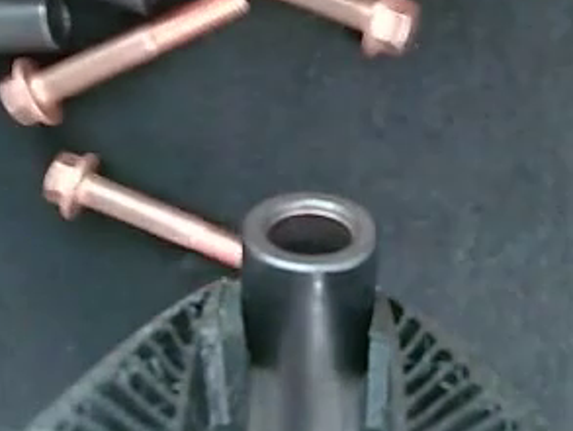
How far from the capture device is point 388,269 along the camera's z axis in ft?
0.869

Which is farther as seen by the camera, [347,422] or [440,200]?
[440,200]

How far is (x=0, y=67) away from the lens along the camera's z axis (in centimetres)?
27.9

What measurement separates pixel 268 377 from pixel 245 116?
144mm

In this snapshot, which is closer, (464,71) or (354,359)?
(354,359)

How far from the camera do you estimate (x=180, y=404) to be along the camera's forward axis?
4.21 inches

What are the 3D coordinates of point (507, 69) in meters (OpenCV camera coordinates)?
(0.062, -0.041, 0.244)

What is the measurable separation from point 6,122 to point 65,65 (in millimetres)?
36

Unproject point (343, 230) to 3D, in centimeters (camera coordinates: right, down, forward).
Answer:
(0.8, 0.2, 13.0)

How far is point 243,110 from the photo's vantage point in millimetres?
264

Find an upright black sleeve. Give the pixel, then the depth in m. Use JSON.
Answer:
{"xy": [304, 339], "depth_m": 0.125}

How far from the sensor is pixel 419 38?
247 mm

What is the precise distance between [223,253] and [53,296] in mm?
64

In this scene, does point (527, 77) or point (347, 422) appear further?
point (527, 77)

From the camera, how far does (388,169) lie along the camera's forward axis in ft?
0.846

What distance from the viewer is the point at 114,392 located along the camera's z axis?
0.108m

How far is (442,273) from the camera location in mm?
261

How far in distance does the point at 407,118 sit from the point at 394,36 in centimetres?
2.9
